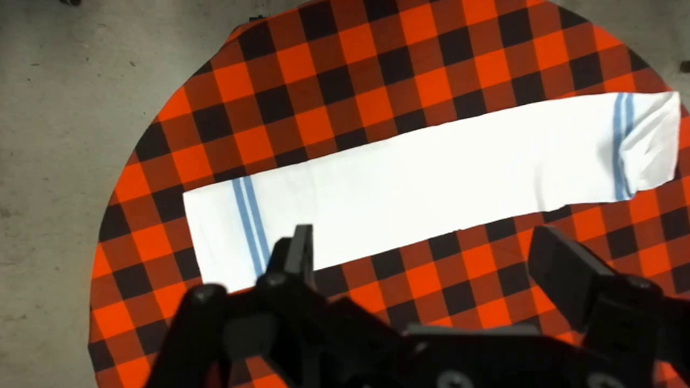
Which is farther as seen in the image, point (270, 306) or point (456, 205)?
point (456, 205)

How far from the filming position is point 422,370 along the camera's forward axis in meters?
0.074

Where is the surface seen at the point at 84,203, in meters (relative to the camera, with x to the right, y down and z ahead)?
(-0.794, 0.026, 1.204)

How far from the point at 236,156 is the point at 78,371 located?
1.218 metres

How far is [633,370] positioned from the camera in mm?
77

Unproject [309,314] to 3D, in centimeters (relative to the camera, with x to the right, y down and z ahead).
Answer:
(-0.9, 2.9, 9.6)

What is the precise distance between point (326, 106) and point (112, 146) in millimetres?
968

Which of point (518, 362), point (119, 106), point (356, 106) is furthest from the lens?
point (119, 106)

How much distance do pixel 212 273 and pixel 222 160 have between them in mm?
145

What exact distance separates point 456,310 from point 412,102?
0.287 meters

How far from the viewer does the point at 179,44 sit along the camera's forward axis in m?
1.157

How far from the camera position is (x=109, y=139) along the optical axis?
3.887 ft

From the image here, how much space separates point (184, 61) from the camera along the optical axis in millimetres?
1164

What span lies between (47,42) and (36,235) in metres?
0.573

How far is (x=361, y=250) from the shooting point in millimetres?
519

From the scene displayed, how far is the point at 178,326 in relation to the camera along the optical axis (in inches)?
3.75

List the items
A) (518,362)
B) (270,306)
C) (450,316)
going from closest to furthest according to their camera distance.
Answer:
(518,362) → (270,306) → (450,316)

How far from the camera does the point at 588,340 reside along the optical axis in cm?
8.7

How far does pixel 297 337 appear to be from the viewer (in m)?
0.101

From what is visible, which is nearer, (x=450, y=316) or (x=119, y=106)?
(x=450, y=316)

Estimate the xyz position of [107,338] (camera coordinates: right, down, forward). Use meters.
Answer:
(-0.310, 0.186, 0.514)

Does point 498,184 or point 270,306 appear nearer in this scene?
point 270,306

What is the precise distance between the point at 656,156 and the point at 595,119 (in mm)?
82
